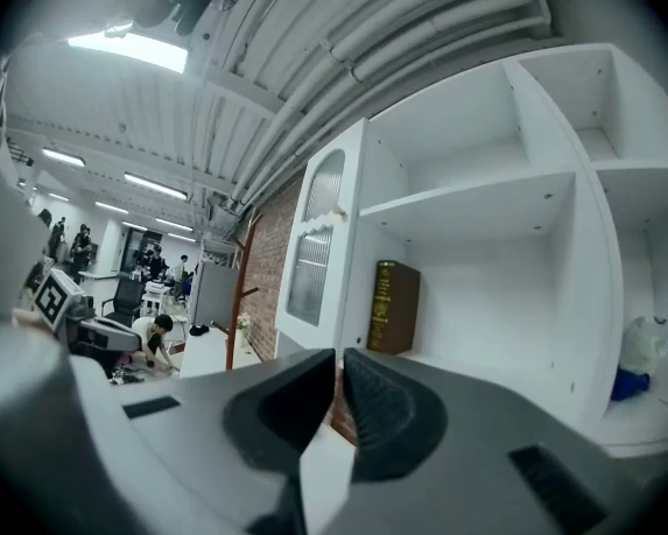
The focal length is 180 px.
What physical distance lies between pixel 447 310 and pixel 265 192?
2.527 m

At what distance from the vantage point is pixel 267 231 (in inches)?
74.84

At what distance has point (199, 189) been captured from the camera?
2.761m

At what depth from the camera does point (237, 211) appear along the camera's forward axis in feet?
9.106

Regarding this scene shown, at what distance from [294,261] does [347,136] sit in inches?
16.49

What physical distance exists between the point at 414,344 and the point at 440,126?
2.030 feet

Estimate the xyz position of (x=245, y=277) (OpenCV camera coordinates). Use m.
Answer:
(-1.171, 0.143, 2.193)

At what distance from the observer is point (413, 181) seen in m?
0.541

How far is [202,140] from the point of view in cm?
162.1

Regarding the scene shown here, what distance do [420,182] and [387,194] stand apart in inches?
6.80

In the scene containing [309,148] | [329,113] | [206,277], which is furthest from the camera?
[206,277]

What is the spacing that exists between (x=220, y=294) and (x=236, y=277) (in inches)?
12.04

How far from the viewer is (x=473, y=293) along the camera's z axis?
359mm

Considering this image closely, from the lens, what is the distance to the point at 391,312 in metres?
0.378

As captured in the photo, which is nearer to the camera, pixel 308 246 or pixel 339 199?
pixel 339 199

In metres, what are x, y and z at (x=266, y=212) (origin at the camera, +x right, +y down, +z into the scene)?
(-0.875, -0.705, 2.139)

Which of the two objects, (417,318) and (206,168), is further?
(206,168)

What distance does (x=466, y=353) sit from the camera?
0.339 meters

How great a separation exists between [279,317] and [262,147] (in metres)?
1.486

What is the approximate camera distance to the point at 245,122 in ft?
4.610

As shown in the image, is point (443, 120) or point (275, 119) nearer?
point (443, 120)

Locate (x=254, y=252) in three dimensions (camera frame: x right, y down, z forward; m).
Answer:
(-1.004, -0.189, 2.120)

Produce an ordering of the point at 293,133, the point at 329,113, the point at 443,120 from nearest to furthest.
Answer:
the point at 443,120, the point at 329,113, the point at 293,133
